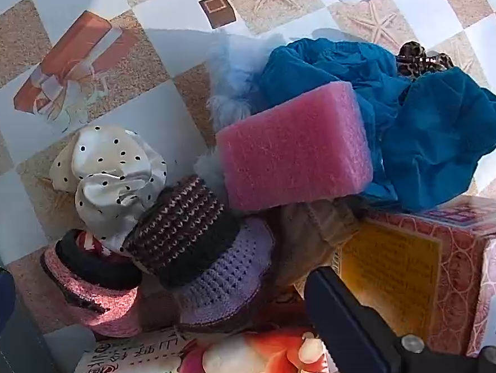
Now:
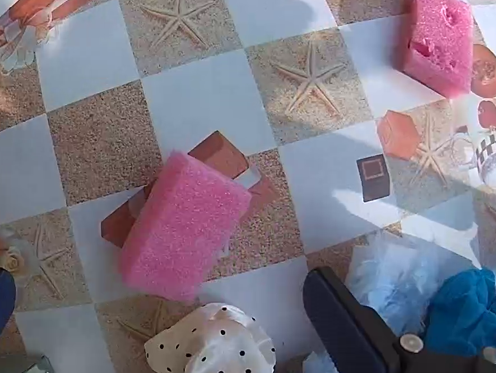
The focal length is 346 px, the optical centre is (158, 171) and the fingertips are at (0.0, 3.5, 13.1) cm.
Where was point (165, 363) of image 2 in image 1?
[62, 176]
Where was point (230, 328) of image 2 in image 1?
[103, 125]
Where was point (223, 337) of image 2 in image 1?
[97, 131]
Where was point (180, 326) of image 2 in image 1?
[69, 142]
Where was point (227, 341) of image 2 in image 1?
[102, 134]
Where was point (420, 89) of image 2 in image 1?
out of view
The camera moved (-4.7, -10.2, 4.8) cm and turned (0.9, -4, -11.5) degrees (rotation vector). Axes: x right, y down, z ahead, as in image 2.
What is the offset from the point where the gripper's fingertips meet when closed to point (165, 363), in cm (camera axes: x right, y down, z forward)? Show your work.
Same point in image 1: (62, 176)
Lens distortion: too large to triangulate
Depth by eye ≈ 15.8 cm
Right of the camera ≈ 0.3 cm
Down from the camera ≈ 9.9 cm
Offset = (right, down, depth) - fingertips = (0.3, 9.9, 15.8) - (0.0, 3.5, 13.1) = (0.3, 6.4, 2.7) cm
Between the fingers? no
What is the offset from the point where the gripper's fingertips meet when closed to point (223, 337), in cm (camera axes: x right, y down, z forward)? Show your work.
Same point in image 1: (97, 131)
Lens distortion: too large to triangulate
Depth by eye ≈ 14.7 cm
Right of the camera ≈ 3.0 cm
Down from the camera ≈ 7.8 cm
Offset = (right, down, depth) - fingertips = (3.0, 7.8, 14.7) - (0.0, 3.5, 13.1) = (3.0, 4.3, 1.6) cm
Between the fingers? no
